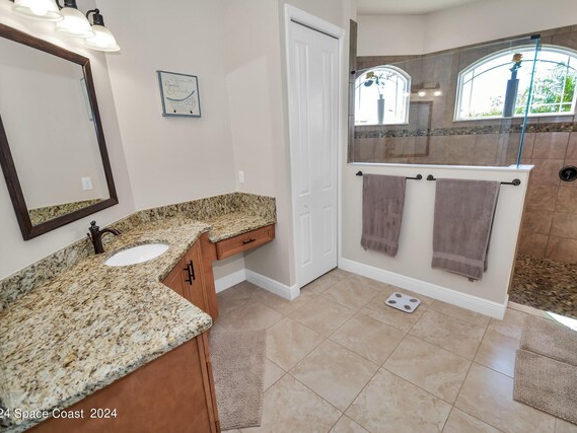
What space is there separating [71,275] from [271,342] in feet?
4.40

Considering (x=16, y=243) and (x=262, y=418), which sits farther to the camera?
(x=262, y=418)

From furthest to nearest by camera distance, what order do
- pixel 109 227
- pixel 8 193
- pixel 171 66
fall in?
pixel 171 66, pixel 109 227, pixel 8 193

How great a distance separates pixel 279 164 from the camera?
231cm

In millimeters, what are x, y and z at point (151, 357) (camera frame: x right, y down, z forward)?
(-406, 420, 844)

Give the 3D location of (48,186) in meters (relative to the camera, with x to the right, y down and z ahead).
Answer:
(-1.19, -0.15, 1.42)

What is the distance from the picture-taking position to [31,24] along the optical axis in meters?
1.39

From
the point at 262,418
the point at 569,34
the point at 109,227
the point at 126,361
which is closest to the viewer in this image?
the point at 126,361

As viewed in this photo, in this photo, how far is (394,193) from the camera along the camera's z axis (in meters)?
2.54

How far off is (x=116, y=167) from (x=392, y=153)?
245 centimetres

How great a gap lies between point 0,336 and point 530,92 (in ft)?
10.4

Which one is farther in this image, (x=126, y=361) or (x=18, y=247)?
(x=18, y=247)

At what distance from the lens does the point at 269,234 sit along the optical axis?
2.52 metres

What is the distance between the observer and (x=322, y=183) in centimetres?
273

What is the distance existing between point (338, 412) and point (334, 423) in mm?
69

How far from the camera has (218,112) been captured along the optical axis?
8.29 ft

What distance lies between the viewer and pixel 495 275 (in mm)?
2143

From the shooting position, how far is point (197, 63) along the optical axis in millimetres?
2330

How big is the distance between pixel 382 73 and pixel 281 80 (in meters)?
1.35

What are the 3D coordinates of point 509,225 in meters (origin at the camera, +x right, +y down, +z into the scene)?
(1.64, 0.07, 2.00)

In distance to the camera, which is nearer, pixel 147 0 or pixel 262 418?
pixel 262 418

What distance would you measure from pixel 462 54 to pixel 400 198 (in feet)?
4.50

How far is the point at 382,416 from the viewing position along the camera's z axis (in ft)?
4.90
